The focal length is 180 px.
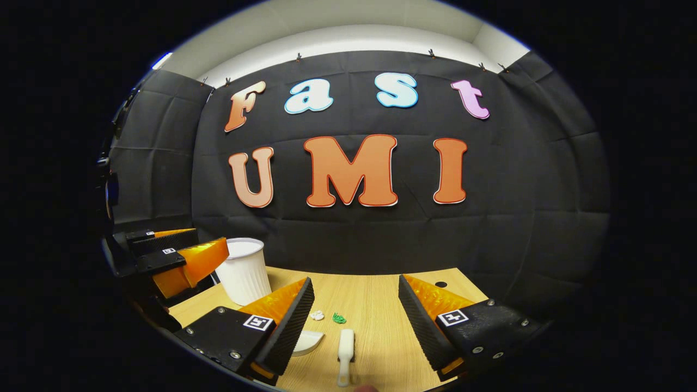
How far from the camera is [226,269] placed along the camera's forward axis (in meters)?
0.370

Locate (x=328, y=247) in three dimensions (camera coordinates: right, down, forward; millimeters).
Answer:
(-86, 214, 671)

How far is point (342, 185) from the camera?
2.069ft

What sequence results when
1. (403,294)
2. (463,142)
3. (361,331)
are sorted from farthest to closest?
(463,142), (361,331), (403,294)

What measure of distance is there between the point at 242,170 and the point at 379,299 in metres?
0.806

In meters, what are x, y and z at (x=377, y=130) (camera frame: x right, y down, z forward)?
(0.103, -0.296, 0.599)

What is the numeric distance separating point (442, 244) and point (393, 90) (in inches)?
29.65

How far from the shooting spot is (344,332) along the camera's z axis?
1.058ft

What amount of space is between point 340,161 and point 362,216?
0.799 ft

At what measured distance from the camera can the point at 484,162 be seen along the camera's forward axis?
1.838 feet

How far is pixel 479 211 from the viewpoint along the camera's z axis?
58.9 cm

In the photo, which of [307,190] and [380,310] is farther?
[307,190]

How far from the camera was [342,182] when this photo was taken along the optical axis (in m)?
0.629

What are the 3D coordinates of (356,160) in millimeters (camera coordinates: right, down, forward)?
(27, -164, 614)

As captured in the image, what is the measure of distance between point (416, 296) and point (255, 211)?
73.3cm

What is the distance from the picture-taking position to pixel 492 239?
59.4 cm

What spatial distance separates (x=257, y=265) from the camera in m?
0.436

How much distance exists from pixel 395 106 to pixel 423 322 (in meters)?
0.723

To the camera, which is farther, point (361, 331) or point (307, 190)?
point (307, 190)

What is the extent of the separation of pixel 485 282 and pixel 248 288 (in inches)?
42.76

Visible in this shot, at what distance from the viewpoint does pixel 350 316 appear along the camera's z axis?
42.4cm

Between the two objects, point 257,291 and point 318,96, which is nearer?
point 257,291

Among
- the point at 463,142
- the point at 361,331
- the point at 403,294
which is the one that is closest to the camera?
the point at 403,294
